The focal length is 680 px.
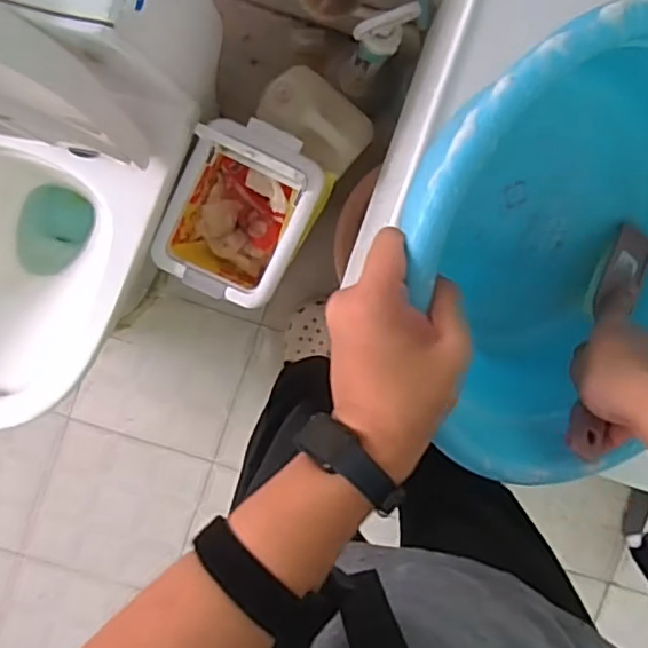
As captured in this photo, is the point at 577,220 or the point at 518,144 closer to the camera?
the point at 518,144

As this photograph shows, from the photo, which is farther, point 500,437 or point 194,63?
point 194,63

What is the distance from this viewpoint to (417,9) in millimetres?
882

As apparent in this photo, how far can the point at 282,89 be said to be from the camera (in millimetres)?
1070

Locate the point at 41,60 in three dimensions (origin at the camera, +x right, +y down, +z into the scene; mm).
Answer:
(-295, -278, 710)

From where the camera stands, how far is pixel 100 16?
569 millimetres

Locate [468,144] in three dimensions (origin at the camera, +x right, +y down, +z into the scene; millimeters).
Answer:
(77, -95, 348)

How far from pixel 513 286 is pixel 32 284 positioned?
3.025ft

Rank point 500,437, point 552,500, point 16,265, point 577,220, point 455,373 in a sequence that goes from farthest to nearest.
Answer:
point 552,500, point 16,265, point 577,220, point 500,437, point 455,373

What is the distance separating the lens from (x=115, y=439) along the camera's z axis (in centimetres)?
144.9

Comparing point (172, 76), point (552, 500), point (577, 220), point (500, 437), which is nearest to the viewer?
point (500, 437)

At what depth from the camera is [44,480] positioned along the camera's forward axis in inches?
57.89

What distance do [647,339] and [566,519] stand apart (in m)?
1.167

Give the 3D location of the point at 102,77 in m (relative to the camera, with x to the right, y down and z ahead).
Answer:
(-0.233, -0.262, 0.713)

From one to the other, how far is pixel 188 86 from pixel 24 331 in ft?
1.695

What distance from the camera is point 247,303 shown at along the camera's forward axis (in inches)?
41.62

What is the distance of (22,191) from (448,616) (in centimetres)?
97.6

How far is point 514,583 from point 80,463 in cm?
110.3

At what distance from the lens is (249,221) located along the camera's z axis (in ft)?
3.900

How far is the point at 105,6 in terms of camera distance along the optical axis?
0.565m

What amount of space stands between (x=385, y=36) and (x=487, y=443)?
0.663 m

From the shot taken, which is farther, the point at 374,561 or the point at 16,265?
the point at 16,265

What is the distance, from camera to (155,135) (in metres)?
0.901
